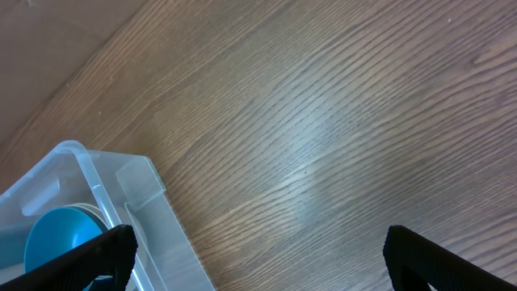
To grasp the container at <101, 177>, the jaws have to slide left.
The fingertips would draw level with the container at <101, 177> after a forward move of 7.6 in.
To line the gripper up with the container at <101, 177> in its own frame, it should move 7.3 in left and 3.7 in down.
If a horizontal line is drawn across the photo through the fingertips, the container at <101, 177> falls above it.
